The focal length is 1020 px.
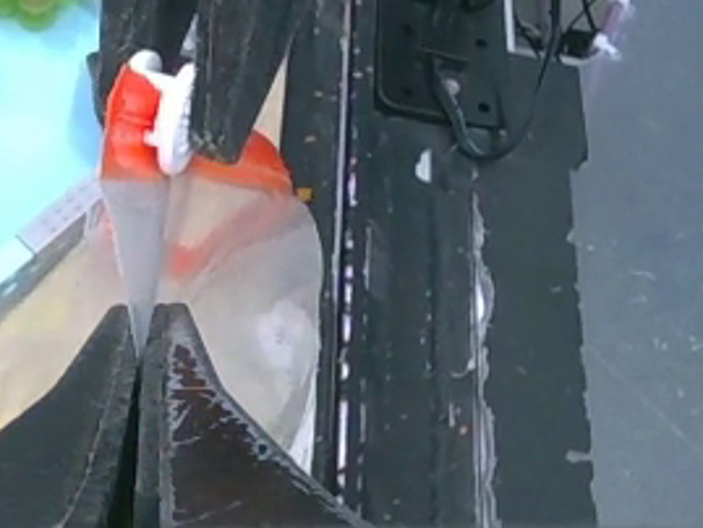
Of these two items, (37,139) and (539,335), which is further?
(539,335)

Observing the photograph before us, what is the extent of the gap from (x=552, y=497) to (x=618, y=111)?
213 millimetres

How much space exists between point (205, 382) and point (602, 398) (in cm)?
39.2

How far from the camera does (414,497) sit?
436 mm

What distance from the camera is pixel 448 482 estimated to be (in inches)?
17.43

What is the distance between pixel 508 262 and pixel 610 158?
0.091 meters

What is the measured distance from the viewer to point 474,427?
45.6cm

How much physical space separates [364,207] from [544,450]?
0.132 meters

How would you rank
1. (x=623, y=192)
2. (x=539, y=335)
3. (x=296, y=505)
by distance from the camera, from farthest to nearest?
(x=623, y=192)
(x=539, y=335)
(x=296, y=505)

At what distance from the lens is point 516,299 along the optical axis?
1.598 ft

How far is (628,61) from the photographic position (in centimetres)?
57.2

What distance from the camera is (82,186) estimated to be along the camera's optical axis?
362 millimetres

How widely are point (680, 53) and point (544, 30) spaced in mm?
85

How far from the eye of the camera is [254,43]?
13.3 centimetres

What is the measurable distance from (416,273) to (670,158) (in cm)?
16.5

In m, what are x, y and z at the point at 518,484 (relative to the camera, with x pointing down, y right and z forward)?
(0.091, 0.068, 0.450)

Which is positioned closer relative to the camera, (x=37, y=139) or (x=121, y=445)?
(x=121, y=445)

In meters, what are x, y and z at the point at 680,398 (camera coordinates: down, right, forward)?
(0.059, 0.147, 0.493)

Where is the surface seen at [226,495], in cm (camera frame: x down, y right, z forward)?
(1.8, -1.0, 8.2)

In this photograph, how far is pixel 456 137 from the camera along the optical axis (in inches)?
20.12

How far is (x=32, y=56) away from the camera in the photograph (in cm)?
45.8

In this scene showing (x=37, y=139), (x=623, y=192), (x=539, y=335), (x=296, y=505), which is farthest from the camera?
(x=623, y=192)
